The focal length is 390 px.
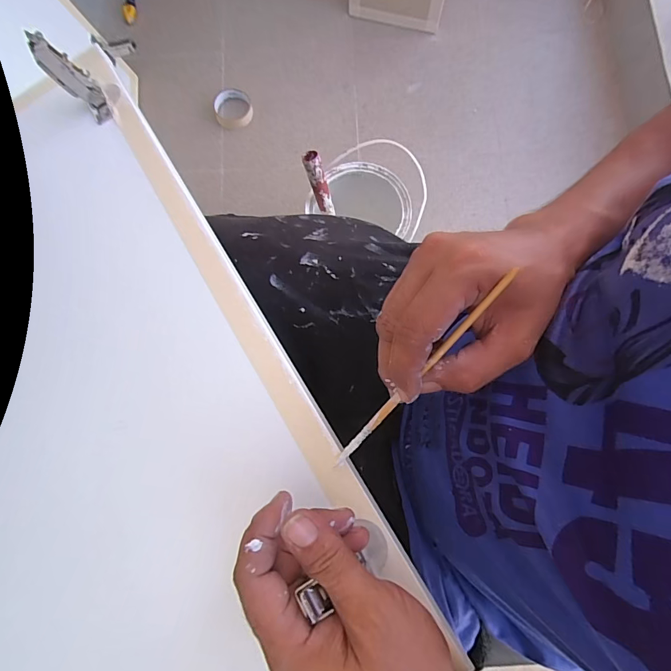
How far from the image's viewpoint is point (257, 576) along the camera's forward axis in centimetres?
19.6

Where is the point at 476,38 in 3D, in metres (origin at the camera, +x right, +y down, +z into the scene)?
(0.326, -0.690, 0.911)

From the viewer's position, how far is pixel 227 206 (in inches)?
32.71

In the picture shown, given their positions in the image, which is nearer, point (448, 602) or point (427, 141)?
point (448, 602)

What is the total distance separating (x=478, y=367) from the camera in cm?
22.1

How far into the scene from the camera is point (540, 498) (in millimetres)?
211

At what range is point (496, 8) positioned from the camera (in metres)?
0.916

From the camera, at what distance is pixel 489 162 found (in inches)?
32.94

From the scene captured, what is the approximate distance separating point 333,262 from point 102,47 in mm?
794

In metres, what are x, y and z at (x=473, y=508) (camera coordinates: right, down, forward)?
(0.093, 0.117, 0.265)

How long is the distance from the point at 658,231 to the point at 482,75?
90.6 cm

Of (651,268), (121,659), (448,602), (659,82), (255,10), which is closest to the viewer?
(651,268)

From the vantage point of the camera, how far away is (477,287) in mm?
205

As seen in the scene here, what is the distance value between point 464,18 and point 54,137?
36.83 inches

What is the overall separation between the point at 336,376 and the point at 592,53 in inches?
39.05

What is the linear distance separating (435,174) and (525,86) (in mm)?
324

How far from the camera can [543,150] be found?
0.842 meters

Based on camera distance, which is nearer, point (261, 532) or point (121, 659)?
point (261, 532)

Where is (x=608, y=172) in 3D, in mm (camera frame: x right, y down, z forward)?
(201, -120, 288)

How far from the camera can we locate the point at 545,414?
0.223 m

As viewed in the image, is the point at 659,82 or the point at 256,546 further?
the point at 659,82

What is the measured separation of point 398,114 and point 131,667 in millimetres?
1004

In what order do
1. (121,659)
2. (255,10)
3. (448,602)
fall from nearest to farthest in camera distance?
(448,602) < (121,659) < (255,10)
